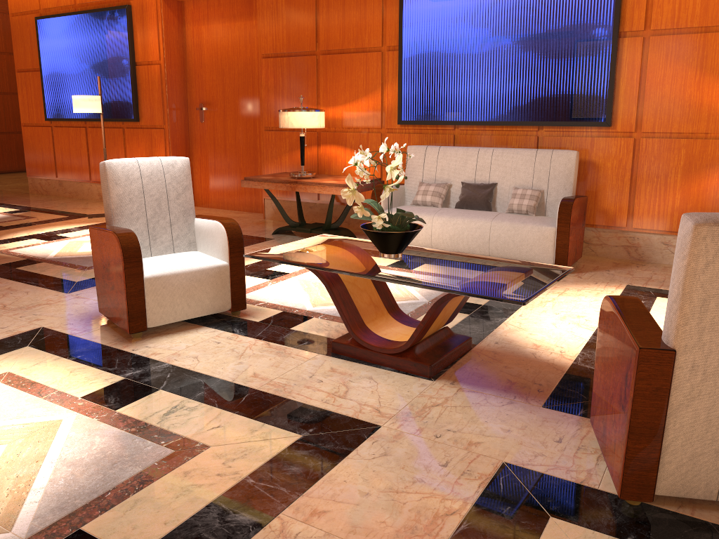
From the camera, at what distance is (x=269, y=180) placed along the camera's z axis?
20.1 feet

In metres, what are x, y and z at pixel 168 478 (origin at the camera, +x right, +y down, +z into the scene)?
(-0.66, 0.81, 2.15)

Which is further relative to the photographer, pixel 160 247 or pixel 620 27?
pixel 620 27

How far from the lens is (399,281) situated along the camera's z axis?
281cm

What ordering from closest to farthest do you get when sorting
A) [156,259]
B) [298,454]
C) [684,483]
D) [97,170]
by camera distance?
[684,483], [298,454], [156,259], [97,170]

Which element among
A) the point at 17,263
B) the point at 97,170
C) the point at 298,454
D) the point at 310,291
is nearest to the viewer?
the point at 298,454

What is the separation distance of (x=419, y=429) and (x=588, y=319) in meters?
1.79

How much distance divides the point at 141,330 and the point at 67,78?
6.65m

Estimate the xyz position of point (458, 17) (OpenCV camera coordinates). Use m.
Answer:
(0.90, -2.08, 5.68)

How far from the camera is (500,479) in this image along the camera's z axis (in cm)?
214

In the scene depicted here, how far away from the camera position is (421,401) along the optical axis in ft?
8.94

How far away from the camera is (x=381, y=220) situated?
2.91 m

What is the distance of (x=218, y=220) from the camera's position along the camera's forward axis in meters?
3.79

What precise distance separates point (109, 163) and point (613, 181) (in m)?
3.97

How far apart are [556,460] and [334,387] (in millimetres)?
1035

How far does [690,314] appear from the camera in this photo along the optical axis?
1746 millimetres

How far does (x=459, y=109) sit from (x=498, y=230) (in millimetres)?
1370

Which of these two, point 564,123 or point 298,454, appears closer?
point 298,454

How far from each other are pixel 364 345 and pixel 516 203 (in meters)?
2.62

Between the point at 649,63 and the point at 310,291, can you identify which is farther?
the point at 649,63

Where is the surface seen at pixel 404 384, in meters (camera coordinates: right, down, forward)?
(0.21, 0.65, 2.89)

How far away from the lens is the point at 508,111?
5.59 metres

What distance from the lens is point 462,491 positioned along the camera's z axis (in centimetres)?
207
